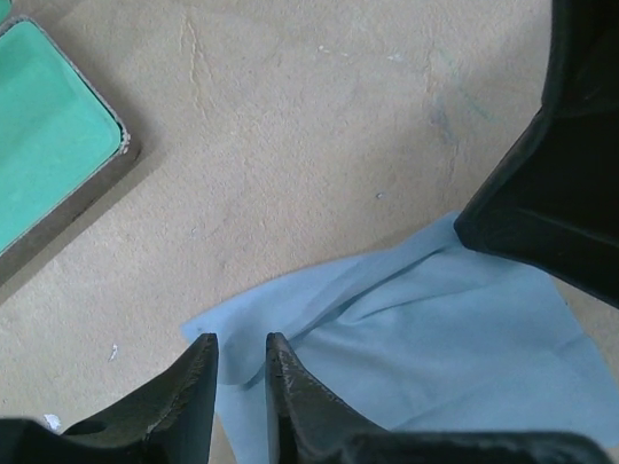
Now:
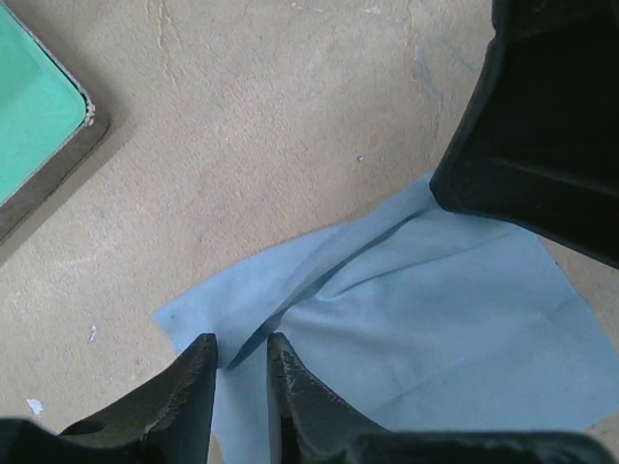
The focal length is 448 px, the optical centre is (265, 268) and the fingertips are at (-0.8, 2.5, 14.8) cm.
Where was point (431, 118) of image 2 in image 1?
[447, 161]
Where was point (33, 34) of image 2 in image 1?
[73, 64]
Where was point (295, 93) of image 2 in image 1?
[319, 131]
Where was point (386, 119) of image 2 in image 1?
[405, 160]
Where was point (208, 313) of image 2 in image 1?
[228, 335]
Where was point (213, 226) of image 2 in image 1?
[236, 253]
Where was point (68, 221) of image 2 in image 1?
[94, 242]
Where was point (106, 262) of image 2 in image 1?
[129, 284]
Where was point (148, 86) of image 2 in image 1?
[178, 117]
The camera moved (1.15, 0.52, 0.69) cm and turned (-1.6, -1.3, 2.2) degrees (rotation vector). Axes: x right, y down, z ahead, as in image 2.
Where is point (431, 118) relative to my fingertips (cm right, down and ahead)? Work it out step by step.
Same point in image 1: (447, 161)
Lens distortion: small
Corrected for the turn = (447, 161) rotated by (1.6, 1.3, -2.2) degrees = (456, 139)
Shift in x = 456 - 431 = 25 px
Pixels from centre = 456 - 265 = 191 px
Depth = (focal length * move right - pixels from centre * move ahead) / shift = (448 * 1.15 - 191 * 0.69) / 25 = (515.2 - 131.79) / 25 = 383.41 / 25 = 15.3 cm
Right of the camera = (x - centre x) * depth / focal length = (431 - 265) * 15.3 / 448 = 5.7 cm
Down from the camera = (y - centre y) * depth / focal length = (118 - 268) * 15.3 / 448 = -5.1 cm
From the fingertips = (right, down, depth) - fingertips = (5.7, -5.1, 15.3) - (-0.8, 2.5, 14.8) = (6.5, -7.6, 0.5) cm
Would closing now pinch that exact spot? no
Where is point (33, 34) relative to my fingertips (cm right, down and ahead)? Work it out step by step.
Same point in image 1: (73, 64)
Lens distortion: small
Corrected for the turn = (73, 64) rotated by (1.6, 1.3, -2.2) degrees = (75, 58)
Shift in x = 75 - 33 = 42 px
Pixels from centre = 75 - 265 = -190 px
Depth = (focal length * move right - pixels from centre * move ahead) / shift = (448 * 1.15 - (-190) * 0.69) / 42 = (515.2 - (-131.1)) / 42 = 646.3 / 42 = 15.4 cm
Right of the camera: about -8.1 cm
Down from the camera: about -8.2 cm
From the fingertips = (right, down, depth) - fingertips = (-8.1, -8.2, 15.4) - (-0.8, 2.5, 14.8) = (-7.3, -10.7, 0.6) cm
Would closing now pinch that exact spot? no
